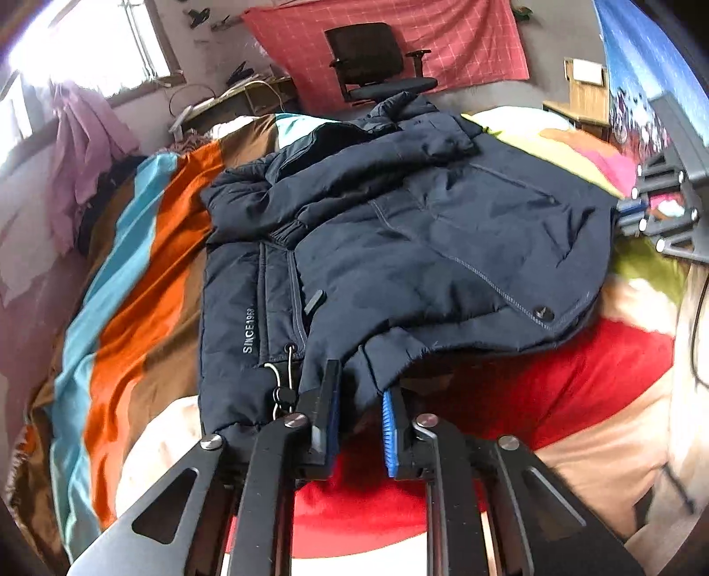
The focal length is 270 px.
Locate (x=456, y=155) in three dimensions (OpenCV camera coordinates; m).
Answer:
(0.151, -0.216, 0.350)

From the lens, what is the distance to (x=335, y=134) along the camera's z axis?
0.378m

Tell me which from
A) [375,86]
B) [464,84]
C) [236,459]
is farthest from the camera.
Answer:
[464,84]

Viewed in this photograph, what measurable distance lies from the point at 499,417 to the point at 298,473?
146 mm

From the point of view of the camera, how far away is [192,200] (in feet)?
1.477

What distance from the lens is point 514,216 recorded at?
0.231 metres

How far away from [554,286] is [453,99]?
7.025 ft

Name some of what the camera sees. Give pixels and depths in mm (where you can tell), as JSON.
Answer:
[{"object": "navy padded jacket", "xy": [399, 231], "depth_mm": 277}, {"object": "striped bedspread", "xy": [133, 275], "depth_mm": 318}, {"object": "office chair", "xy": [377, 58]}]

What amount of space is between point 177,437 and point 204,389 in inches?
1.94

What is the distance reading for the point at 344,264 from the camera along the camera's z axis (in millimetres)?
221

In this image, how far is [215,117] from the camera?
774 millimetres

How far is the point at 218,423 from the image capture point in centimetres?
12.7

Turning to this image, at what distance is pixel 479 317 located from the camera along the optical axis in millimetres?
146

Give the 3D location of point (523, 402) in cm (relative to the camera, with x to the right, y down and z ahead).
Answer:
(11.7, 7.3, 15.4)

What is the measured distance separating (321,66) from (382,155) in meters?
1.751

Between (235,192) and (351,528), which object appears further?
(235,192)

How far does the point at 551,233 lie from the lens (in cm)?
19.6

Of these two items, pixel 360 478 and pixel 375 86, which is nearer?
pixel 360 478
